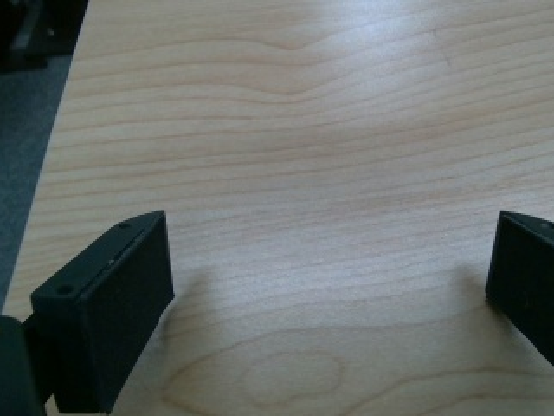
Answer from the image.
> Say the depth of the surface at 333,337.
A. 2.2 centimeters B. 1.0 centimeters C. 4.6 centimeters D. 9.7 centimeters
D. 9.7 centimeters
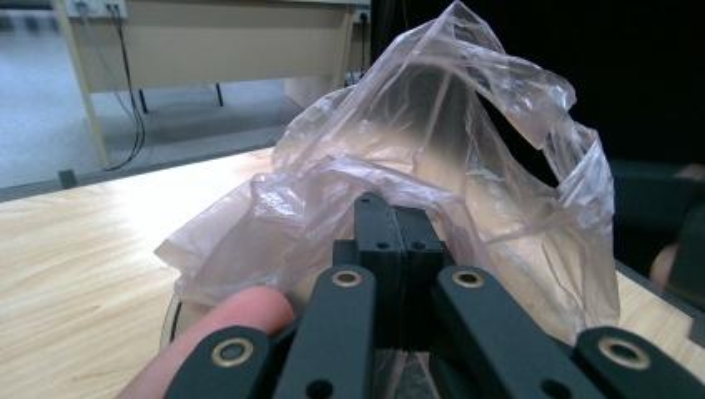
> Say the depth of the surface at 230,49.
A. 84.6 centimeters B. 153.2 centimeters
B. 153.2 centimeters
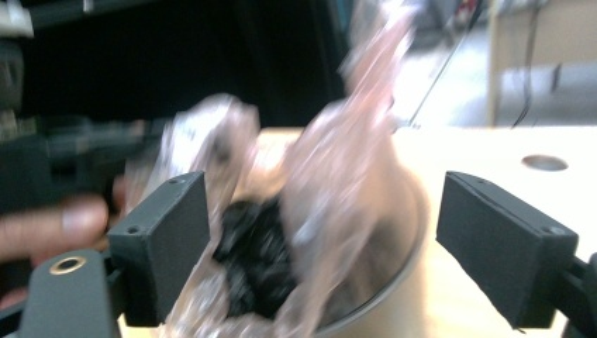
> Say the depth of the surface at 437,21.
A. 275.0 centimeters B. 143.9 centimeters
A. 275.0 centimeters
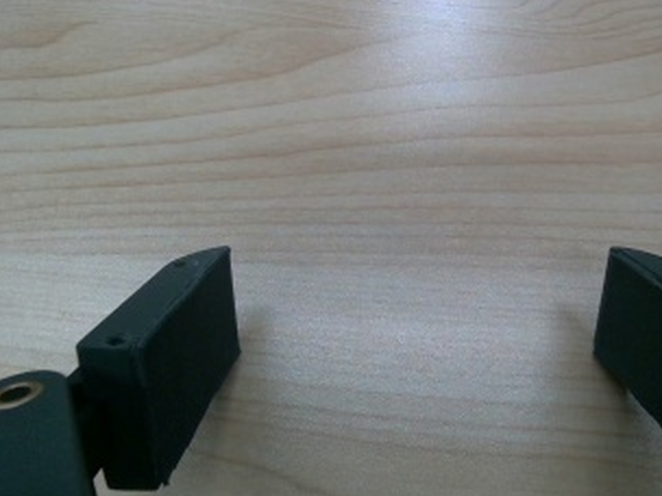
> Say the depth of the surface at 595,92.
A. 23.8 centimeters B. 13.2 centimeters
B. 13.2 centimeters
